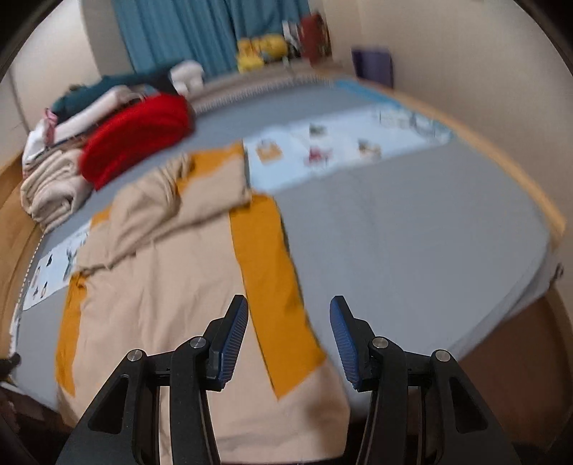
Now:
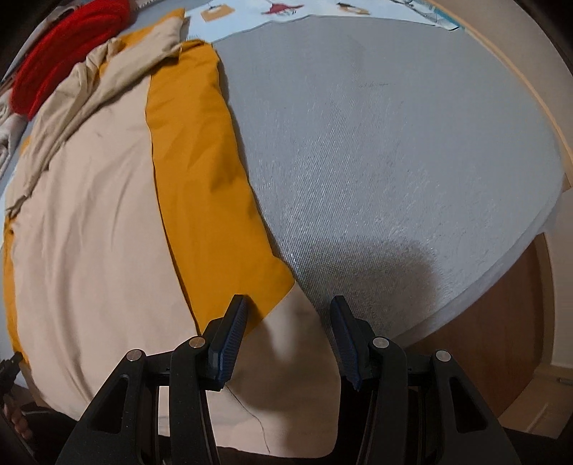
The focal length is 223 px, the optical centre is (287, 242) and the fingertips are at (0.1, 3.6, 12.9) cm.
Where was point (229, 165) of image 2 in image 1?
[294, 299]
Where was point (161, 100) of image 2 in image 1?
[244, 243]
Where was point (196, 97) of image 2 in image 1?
[271, 250]
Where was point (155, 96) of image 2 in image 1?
[239, 238]
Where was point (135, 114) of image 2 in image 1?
[223, 246]
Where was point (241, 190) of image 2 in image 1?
[300, 311]
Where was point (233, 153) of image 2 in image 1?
[296, 292]
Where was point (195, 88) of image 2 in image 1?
[269, 243]
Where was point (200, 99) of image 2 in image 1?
[274, 253]
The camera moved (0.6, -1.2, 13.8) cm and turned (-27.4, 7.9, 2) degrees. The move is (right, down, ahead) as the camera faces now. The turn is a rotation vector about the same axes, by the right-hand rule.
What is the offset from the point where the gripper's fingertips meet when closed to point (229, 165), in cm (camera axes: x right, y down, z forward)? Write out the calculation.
Same point in image 1: (294, 299)
Lens distortion: too large to triangulate
Estimated depth: about 13.5 cm
Right of the camera: about -3.8 cm
Down from the camera: about -5.0 cm
Offset = (right, down, depth) - fingertips = (-3.8, -5.0, 13.5) - (0.1, 3.6, 12.9) = (-3.9, -8.6, 0.6) cm
Between the fingers? no
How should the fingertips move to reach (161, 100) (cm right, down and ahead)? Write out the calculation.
Same point in image 1: (244, 243)
Lens distortion: too large to triangulate
Estimated depth: about 15.2 cm
Right of the camera: about -11.9 cm
Down from the camera: about -13.4 cm
Offset = (right, down, depth) - fingertips = (-11.9, -13.4, 15.2) - (0.1, 3.6, 12.9) = (-12.0, -17.0, 2.3) cm
Between the fingers? no
